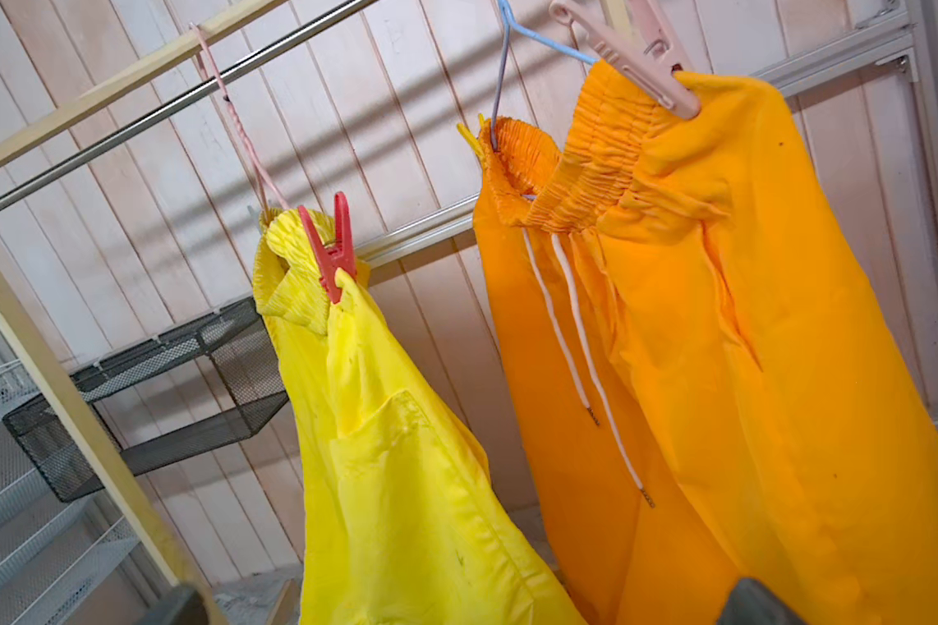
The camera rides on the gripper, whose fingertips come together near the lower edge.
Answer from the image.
* **the red clothespin seen at (345, 263) sideways distance from gripper:** 6.7 centimetres to the left
* **the red clothespin seen at (345, 263) camera distance:** 28.9 centimetres
